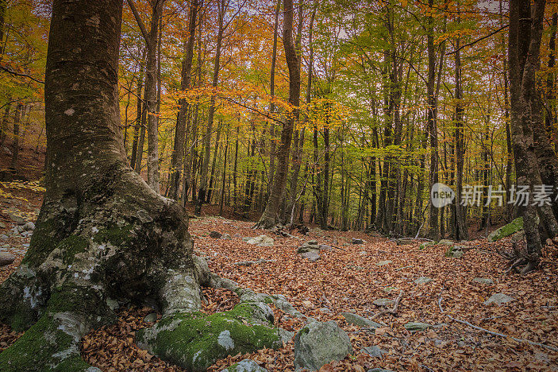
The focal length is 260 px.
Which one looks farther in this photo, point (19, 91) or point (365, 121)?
point (365, 121)

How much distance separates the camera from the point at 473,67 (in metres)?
13.0

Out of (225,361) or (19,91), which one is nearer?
(225,361)

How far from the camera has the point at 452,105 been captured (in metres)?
12.1

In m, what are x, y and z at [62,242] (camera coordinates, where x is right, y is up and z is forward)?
(-2.57, -0.69, 3.20)

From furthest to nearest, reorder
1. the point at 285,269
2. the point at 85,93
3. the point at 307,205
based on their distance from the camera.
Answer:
the point at 307,205
the point at 285,269
the point at 85,93

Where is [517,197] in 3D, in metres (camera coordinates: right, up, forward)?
(5.88, -0.29, 6.14)

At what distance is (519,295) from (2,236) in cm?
1284

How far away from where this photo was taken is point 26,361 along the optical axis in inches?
94.4

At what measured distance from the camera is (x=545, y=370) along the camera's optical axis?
8.46 feet

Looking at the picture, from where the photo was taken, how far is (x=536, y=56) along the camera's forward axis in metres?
5.88

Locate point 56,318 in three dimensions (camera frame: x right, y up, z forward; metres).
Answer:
(-2.26, -1.36, 2.72)

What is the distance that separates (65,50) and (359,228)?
26635 millimetres

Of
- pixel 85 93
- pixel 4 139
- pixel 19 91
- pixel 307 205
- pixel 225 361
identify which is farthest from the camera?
pixel 307 205

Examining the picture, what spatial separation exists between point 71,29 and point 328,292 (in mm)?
6109

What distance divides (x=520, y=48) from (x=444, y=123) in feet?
31.8

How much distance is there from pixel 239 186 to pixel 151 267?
87.0 ft

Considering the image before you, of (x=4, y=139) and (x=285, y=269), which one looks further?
(x=4, y=139)

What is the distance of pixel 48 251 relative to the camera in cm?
327

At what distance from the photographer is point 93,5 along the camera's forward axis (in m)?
3.75

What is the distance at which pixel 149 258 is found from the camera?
11.7ft

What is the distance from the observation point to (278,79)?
1948 cm

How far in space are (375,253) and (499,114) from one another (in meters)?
13.5
